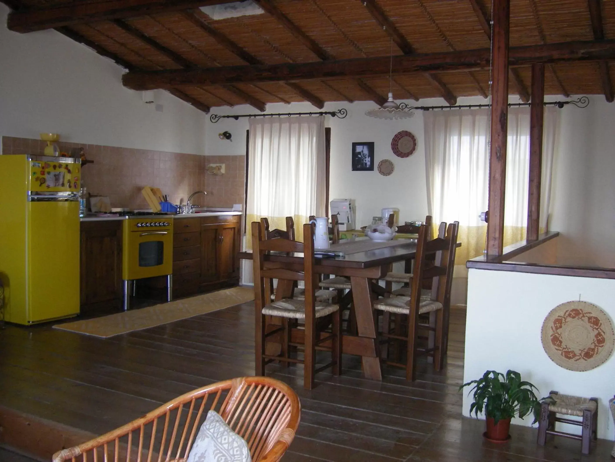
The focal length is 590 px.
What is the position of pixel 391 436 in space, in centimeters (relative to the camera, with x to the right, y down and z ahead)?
(41, 102, 292)

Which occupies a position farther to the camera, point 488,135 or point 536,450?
point 488,135

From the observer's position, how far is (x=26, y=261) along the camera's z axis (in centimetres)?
499

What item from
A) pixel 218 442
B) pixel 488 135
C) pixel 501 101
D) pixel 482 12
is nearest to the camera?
pixel 218 442

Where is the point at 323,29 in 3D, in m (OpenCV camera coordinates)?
(0.15, -1.83, 5.35)

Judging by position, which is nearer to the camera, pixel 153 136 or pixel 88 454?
pixel 88 454

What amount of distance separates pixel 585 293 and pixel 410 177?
393cm

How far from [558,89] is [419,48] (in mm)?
1576

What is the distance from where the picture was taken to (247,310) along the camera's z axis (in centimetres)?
593

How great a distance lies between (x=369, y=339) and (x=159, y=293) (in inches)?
141

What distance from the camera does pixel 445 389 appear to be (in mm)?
3652

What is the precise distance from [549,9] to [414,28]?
3.61 ft

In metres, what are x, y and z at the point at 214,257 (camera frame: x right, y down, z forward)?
(-1.14, 0.32, 7.20)

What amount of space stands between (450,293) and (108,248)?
340cm

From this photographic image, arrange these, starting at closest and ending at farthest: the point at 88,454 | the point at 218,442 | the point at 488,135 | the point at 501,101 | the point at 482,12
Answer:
1. the point at 218,442
2. the point at 88,454
3. the point at 501,101
4. the point at 482,12
5. the point at 488,135

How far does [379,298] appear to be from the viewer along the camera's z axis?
13.9ft

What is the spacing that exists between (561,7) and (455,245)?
2.00 meters

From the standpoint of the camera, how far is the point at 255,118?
295 inches

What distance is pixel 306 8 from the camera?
5.07 m

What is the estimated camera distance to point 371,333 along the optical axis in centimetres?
379

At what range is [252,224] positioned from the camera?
3646 millimetres

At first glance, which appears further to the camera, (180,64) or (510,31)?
(180,64)

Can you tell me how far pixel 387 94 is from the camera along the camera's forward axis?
22.3 feet
